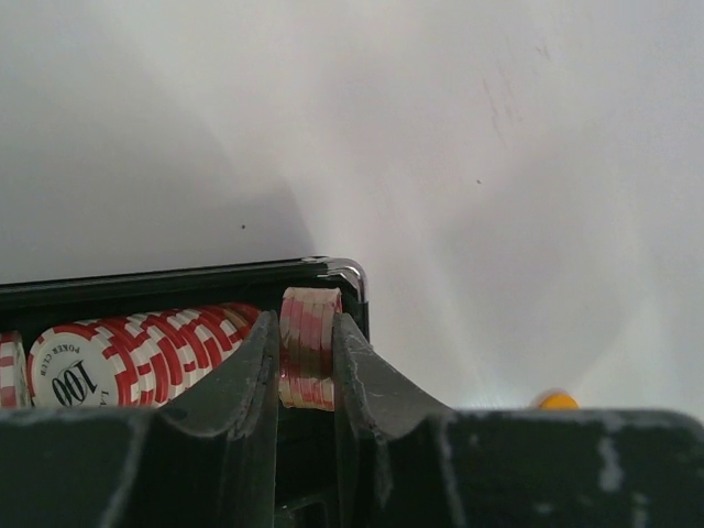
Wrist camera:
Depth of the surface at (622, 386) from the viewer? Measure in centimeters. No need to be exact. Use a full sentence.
From the lens, the surface at (622, 386) is about 36cm away.

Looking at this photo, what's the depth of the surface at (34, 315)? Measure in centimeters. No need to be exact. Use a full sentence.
The distance between the lens and the surface at (34, 315) is 14cm.

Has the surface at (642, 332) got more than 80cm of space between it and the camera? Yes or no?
no

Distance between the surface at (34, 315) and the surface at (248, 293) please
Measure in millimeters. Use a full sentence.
The surface at (34, 315) and the surface at (248, 293) sit about 68mm from each other.

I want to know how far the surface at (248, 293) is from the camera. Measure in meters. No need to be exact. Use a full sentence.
Measured from the camera, the surface at (248, 293) is 0.17m away.

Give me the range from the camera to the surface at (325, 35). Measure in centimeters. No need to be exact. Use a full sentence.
The estimated depth of the surface at (325, 35) from the camera is 21cm.

